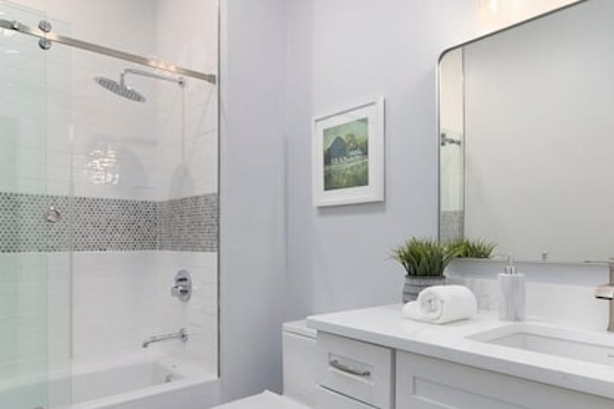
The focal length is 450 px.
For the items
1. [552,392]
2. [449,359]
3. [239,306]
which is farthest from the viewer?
[239,306]

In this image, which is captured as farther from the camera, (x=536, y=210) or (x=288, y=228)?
(x=288, y=228)

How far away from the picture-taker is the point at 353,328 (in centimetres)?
116

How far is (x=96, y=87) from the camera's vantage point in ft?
8.73

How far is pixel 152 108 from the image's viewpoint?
9.45 feet

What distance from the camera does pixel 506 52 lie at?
57.9 inches

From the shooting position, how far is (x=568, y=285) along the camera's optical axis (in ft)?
4.08

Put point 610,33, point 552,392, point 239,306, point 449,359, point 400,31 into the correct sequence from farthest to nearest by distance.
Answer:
point 239,306, point 400,31, point 610,33, point 449,359, point 552,392

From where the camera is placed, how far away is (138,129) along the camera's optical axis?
112 inches

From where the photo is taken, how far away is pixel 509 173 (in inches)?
56.5

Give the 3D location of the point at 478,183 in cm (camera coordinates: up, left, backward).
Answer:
(7, -60, -152)

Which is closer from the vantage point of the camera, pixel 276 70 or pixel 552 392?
pixel 552 392

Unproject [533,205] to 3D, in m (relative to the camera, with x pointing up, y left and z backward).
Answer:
(-0.01, -0.72, -1.37)

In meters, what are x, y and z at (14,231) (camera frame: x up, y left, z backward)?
(-0.14, 1.40, -2.28)

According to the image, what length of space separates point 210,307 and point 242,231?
418 mm

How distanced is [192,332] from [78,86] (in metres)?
1.46

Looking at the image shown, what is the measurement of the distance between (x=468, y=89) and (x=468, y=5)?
30cm

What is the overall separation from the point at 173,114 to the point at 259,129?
66 centimetres

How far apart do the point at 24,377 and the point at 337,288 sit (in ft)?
4.61

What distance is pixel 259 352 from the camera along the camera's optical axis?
2.25 meters

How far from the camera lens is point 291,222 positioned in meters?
2.39

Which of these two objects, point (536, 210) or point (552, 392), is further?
point (536, 210)

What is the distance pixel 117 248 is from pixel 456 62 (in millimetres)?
2135
